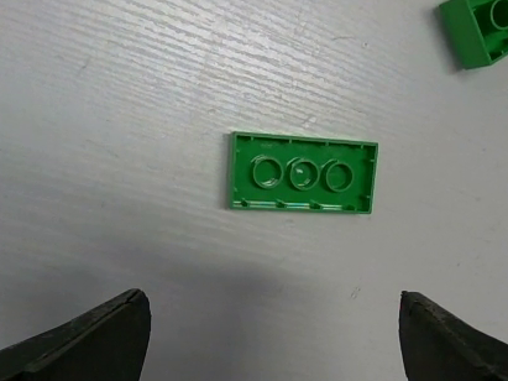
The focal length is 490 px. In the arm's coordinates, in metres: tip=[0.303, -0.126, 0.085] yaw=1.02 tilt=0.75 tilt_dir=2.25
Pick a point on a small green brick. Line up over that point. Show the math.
Small green brick: at (492, 19)
Where the gripper would land: (229, 255)
Error right in the image ~ 0.109 m
Error up in the image ~ 0.101 m
Image right, in the arm's axes = (cos(yaw), sin(yaw)) = (cos(1.02), sin(1.02)) = (0.523, 0.852)
Image up, in the arm's axes = (-sin(yaw), cos(yaw)) = (-0.852, 0.523)
Move = error right * image right + error up * image up = 0.109 * (0.523, 0.852) + 0.101 * (-0.852, 0.523) = (-0.029, 0.146) m
New position = tip + move = (0.303, -0.126) + (-0.029, 0.146) = (0.274, 0.020) m
Distance to move = sqrt((-0.029)**2 + 0.146**2) = 0.149 m
Lined up before moving (within 0.02 m)? 0.149 >= 0.02, so no
